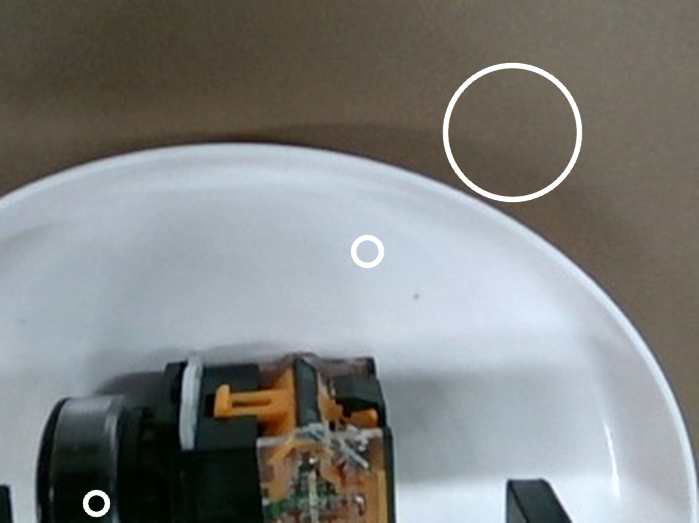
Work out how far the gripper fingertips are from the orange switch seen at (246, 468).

0.6in

